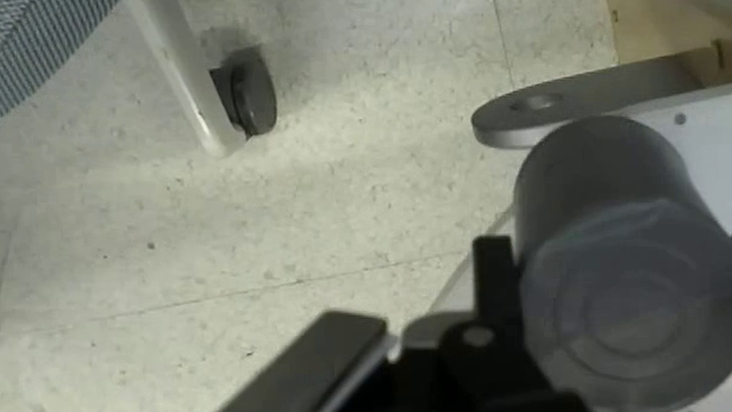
the gray cylinder seen at (634, 317) distance to camera (inches): 5.6
the surface at (130, 364) / the surface at (17, 341) distance (inches): 4.5
depth reading for the surface at (608, 263) (inches): 5.5
viewer distance to the surface at (341, 216) (inches): 32.0
range to the surface at (293, 368) (inches): 4.5
true distance the surface at (608, 263) to the gray cylinder seen at (634, 317) (inches): 0.4
the surface at (130, 364) camera depth (inches): 35.9
